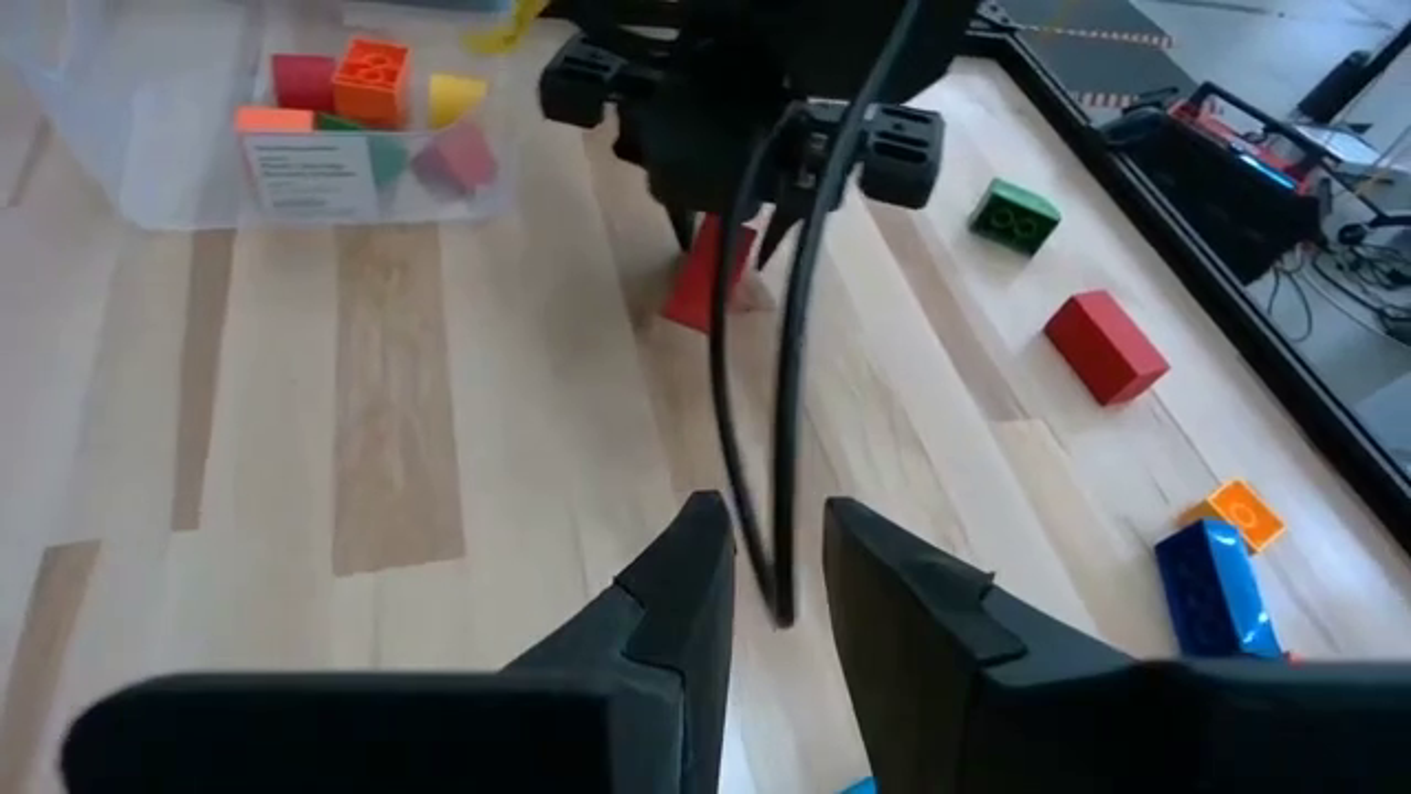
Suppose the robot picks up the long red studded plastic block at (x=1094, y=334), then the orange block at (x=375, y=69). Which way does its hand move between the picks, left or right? left
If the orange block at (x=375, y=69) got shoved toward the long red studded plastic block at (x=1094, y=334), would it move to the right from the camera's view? yes
